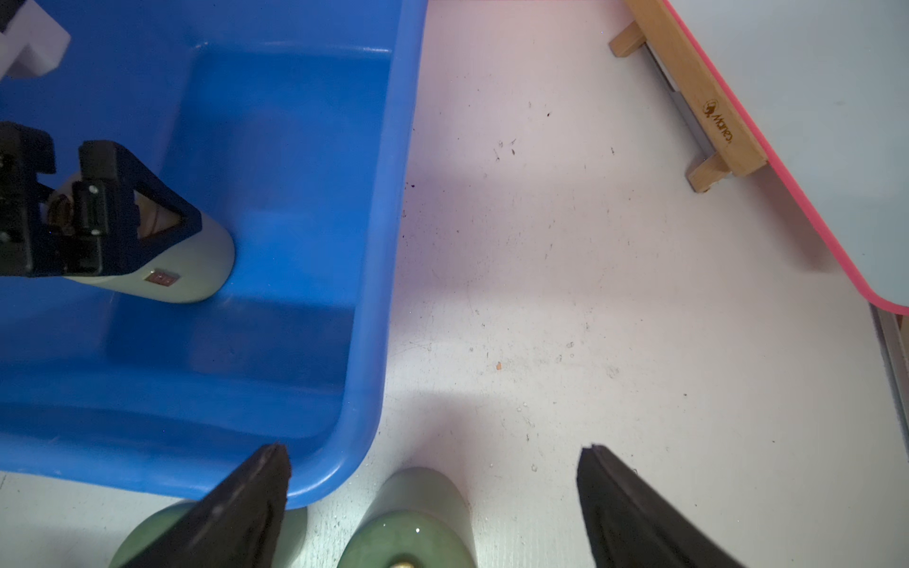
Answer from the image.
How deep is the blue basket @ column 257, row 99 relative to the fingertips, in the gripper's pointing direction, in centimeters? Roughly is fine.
Looks like 32 cm.
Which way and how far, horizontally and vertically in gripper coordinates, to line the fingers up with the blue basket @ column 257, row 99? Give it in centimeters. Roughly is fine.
You'd move 20 cm to the left and 10 cm up.
